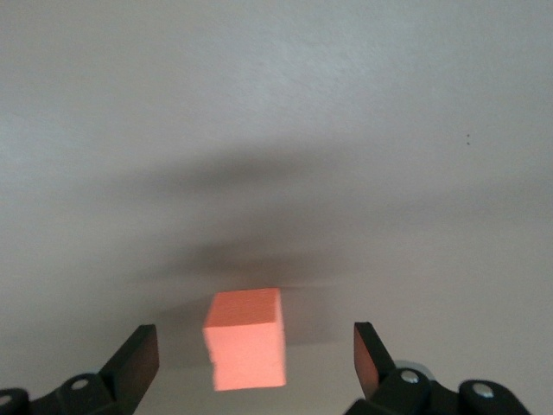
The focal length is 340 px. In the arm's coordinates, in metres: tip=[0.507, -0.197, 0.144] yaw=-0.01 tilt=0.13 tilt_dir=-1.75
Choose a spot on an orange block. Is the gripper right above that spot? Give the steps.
Orange block: pixel (243, 328)
Where the gripper would land: (268, 234)
Offset right in the image ≈ -0.020 m
Offset up in the image ≈ -0.063 m
Image right, in the arm's axes = (cos(yaw), sin(yaw)) = (cos(-0.01), sin(-0.01)) = (1.000, -0.010)
Image up, in the arm's axes = (-sin(yaw), cos(yaw)) = (0.010, 1.000)
Move = offset right · image right + offset up · image up = -0.020 · (1.000, -0.010) + (-0.063) · (0.010, 1.000) = (-0.021, -0.063) m
Target = tip + move = (0.507, -0.197) + (-0.021, -0.063) = (0.486, -0.260) m
Distance to move = √((-0.021)² + (-0.063)²) = 0.066 m
Lined up (within 0.02 m)? 0.066 ≥ 0.02, so no
